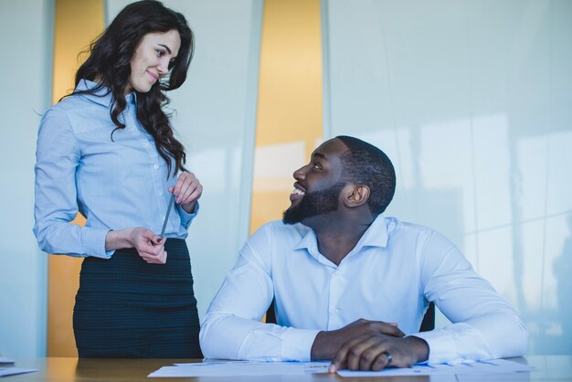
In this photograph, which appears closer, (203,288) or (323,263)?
(323,263)

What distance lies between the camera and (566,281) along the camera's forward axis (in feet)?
12.7

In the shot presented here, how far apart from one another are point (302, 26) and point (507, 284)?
1.92 metres

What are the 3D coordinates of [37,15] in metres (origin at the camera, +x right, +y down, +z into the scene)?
(-1.49, -1.06, 4.15)

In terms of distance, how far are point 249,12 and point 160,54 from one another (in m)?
1.89

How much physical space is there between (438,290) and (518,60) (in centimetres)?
243

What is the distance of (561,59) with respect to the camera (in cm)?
396

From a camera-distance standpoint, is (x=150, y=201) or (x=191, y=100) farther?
(x=191, y=100)

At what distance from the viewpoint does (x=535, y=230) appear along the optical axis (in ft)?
12.8

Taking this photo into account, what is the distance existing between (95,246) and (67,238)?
9 cm

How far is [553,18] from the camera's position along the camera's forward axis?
3.99 meters

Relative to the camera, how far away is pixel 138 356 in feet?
6.87

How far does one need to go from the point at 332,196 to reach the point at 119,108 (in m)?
0.74

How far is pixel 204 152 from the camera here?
403 centimetres

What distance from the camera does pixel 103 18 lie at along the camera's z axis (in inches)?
165

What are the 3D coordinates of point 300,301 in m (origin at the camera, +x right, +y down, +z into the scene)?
(0.04, 0.34, 2.11)

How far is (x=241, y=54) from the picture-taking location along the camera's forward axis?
406cm

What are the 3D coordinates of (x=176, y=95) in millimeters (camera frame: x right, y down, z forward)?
(-639, -559, 4031)

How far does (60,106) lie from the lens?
2129 millimetres

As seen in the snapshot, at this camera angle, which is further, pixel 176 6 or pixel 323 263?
pixel 176 6

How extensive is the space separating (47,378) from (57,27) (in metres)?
3.29
